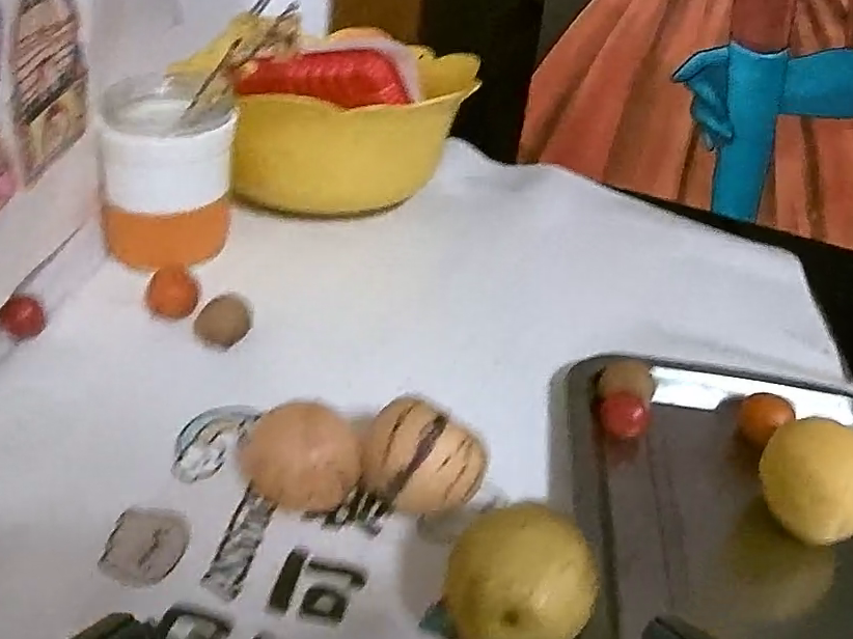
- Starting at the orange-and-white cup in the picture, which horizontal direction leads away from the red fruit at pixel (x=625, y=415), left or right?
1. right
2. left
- 2
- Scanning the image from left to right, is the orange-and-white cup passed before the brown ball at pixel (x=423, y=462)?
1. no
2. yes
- 2
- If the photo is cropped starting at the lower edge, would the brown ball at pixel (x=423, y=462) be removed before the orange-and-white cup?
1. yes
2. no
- 1
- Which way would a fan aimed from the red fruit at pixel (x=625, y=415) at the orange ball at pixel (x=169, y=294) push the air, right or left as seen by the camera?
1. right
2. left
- 2
